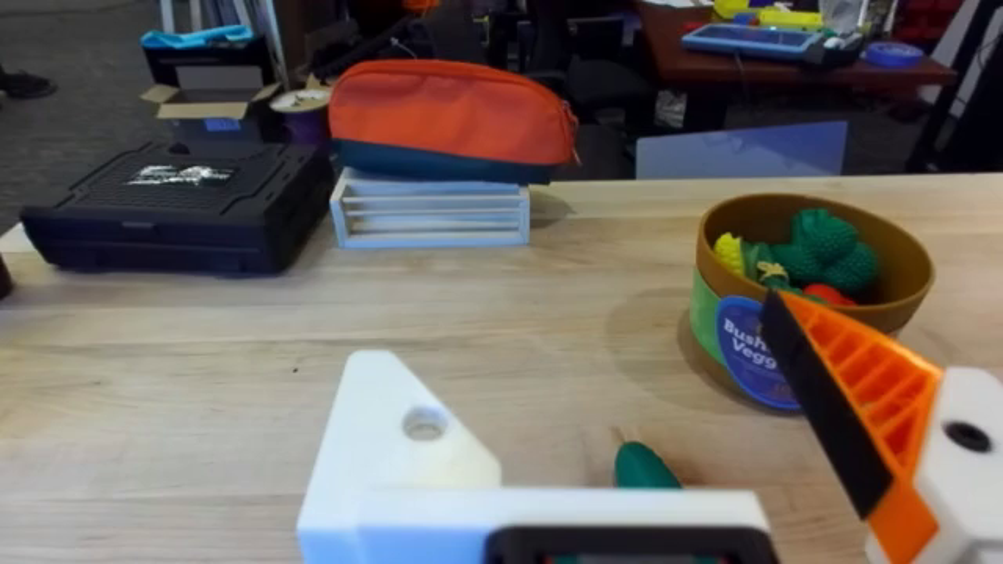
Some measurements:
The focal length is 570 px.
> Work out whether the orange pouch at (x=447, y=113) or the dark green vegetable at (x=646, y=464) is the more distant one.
My answer is the orange pouch.
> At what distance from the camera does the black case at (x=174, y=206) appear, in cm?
About 48 cm from the camera.
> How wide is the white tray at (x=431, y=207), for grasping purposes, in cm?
Best guess: 6 cm.
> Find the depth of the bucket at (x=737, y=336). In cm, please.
Somewhere near 36 cm.
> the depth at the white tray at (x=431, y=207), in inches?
It's 21 in away.
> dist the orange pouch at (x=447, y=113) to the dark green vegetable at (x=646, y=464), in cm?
Close to 35 cm.
